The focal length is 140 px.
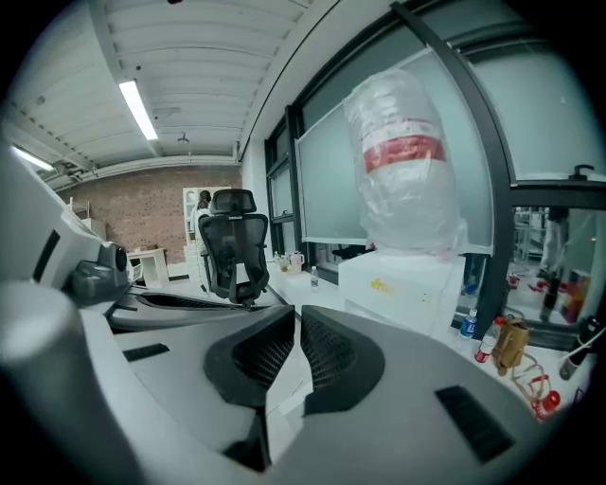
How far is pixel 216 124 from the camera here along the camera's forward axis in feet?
6.202

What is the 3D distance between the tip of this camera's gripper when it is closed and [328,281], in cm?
131.0

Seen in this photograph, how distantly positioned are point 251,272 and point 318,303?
588 mm

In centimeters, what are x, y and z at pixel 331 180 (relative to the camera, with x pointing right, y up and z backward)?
(27.3, 53.5, -123.2)

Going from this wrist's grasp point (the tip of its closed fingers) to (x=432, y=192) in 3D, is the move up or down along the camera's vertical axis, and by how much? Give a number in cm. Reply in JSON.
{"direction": "up", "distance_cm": 14.8}

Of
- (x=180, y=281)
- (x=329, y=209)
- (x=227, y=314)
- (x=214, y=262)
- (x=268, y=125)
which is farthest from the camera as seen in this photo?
(x=180, y=281)

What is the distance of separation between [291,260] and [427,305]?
152.5 cm

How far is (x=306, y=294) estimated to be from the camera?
3.894 ft

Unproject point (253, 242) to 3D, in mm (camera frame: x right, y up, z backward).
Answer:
(-389, -29, -1112)

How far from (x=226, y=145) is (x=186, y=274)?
297.9cm

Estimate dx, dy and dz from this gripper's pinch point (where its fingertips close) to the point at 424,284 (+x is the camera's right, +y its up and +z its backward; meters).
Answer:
(0.230, -0.029, -0.100)

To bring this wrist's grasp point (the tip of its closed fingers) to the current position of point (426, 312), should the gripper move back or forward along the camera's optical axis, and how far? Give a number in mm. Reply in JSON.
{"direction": "forward", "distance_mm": 90}

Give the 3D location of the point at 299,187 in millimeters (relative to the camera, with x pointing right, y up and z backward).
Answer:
(-26, 623, -1648)

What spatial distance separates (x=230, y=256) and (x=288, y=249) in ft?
4.575

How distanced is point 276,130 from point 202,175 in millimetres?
1963

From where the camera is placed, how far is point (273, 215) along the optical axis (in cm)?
245.9

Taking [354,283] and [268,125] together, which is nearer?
[354,283]

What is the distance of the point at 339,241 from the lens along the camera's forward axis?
1266 millimetres

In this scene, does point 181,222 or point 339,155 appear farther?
point 181,222

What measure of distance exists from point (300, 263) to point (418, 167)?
4.823ft

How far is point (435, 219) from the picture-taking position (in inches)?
9.22

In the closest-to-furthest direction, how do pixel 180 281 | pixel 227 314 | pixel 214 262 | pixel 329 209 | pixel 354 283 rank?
pixel 227 314
pixel 354 283
pixel 214 262
pixel 329 209
pixel 180 281

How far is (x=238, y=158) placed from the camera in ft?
9.255

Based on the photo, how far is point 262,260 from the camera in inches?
48.18

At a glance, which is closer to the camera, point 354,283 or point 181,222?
point 354,283

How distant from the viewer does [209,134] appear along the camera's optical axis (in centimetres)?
209.0

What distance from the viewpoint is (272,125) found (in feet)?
6.316
